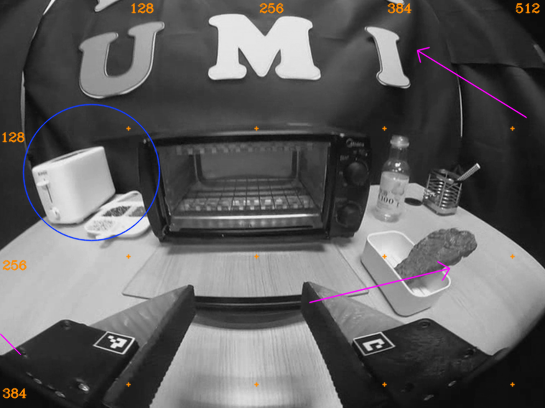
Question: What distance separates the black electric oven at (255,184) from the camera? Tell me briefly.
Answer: About 485 mm.

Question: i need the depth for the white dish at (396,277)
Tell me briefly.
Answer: I'd say 219 mm.

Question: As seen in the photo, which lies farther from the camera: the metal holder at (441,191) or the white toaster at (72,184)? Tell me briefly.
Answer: The metal holder.

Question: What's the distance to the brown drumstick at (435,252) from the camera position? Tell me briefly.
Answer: I'd say 224 mm.

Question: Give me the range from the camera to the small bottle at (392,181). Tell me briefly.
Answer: About 380 mm from the camera.

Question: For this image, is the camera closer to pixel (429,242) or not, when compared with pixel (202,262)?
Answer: yes

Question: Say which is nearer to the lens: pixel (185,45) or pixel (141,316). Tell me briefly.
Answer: Looks like pixel (141,316).

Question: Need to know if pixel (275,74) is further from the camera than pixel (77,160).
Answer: yes

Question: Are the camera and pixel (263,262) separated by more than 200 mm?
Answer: yes

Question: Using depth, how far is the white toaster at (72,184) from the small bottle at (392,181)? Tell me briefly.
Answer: roughly 623 mm

